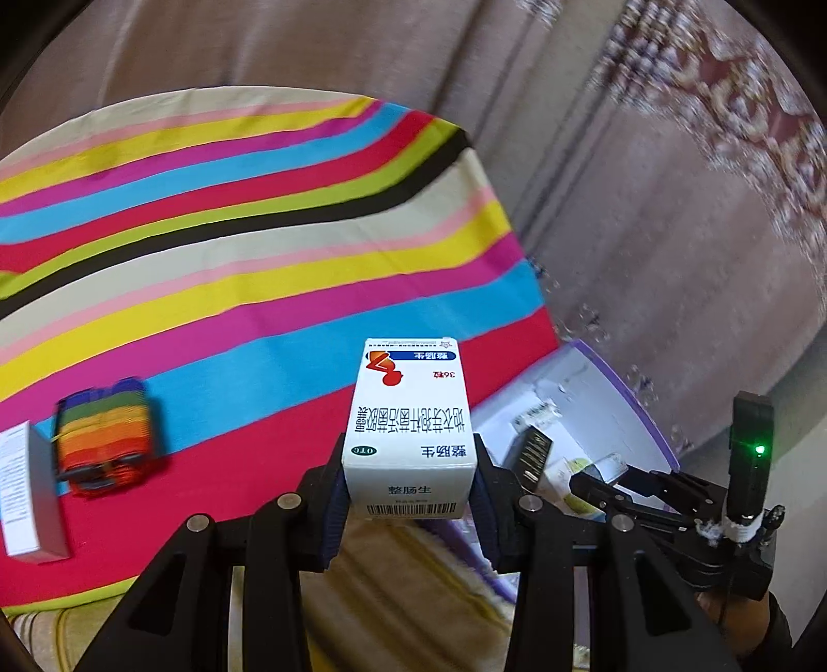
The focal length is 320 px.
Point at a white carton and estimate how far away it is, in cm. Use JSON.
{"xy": [409, 456], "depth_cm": 9.4}
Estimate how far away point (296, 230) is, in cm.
34.5
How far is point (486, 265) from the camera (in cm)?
40.4
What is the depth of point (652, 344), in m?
0.737
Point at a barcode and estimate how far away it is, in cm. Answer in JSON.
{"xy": [377, 509], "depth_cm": 10.3}
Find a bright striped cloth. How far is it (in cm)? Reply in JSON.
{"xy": [213, 246], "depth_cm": 28.3}
